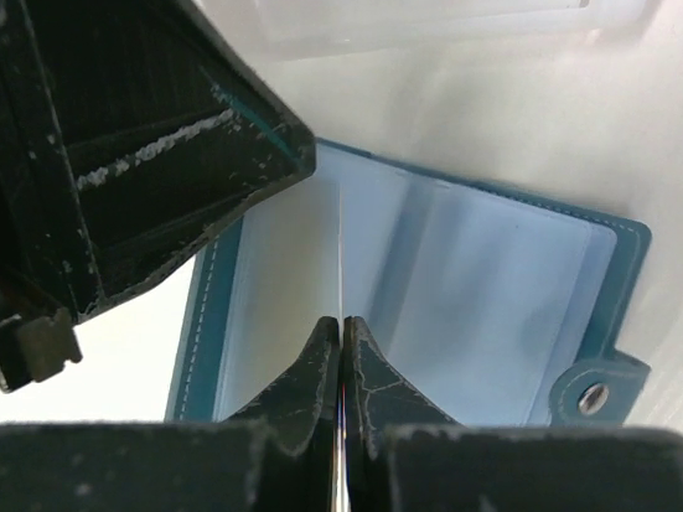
Input: Looking from the camera, how much further away is the spot at pixel (x=207, y=56) than the spot at pixel (x=123, y=486)? Tell me briefly.
Output: Looks like 3 inches.
Input: Could you figure out which of the spot at pixel (x=45, y=308) and the spot at pixel (x=340, y=159) is farther away? Tell me briefly.
Output: The spot at pixel (x=340, y=159), by depth.
Input: Camera distance of the spot at pixel (x=82, y=406)? Tell me briefly.
Output: 9 inches.
Input: What's nearer the camera in this picture, the spot at pixel (x=412, y=40) or the spot at pixel (x=81, y=241)? Answer in a sentence.
Output: The spot at pixel (x=81, y=241) is closer.
Input: Find the distance between the spot at pixel (x=81, y=241) and the spot at pixel (x=207, y=56). Tell me briefly.
Output: ~2 inches
